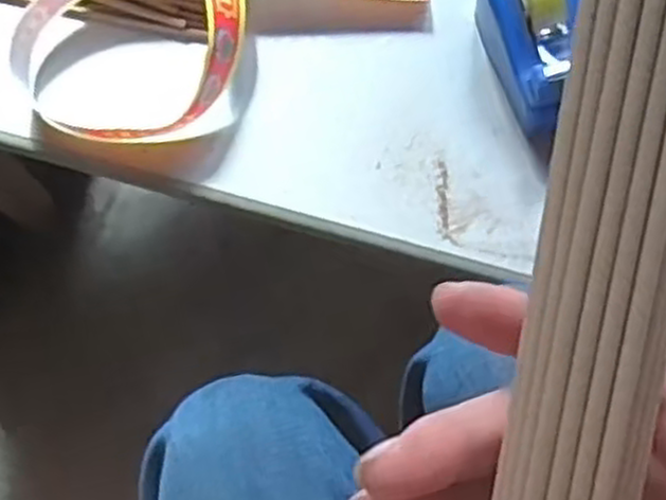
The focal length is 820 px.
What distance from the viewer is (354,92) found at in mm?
493

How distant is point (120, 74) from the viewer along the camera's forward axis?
1.691 ft

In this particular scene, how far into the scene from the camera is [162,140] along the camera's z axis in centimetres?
49.2

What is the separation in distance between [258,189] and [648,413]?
0.338 meters

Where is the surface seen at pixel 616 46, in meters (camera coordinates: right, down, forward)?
(0.062, -0.044, 0.170)

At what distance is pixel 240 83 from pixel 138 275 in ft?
1.462

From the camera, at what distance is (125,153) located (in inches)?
19.56

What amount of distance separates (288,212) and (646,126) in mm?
318

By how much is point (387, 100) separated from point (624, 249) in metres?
0.332

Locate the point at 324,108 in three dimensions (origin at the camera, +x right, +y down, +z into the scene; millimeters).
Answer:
(-3, -84, 493)

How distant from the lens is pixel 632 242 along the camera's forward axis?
0.548 feet

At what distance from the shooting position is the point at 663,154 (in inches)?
6.56

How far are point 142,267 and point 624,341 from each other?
2.570 feet

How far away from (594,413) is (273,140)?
1.142ft

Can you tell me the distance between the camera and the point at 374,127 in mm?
482

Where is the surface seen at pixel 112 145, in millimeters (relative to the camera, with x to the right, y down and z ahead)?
(-123, -60, 495)

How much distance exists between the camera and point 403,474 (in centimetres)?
17.9

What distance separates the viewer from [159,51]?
20.42 inches
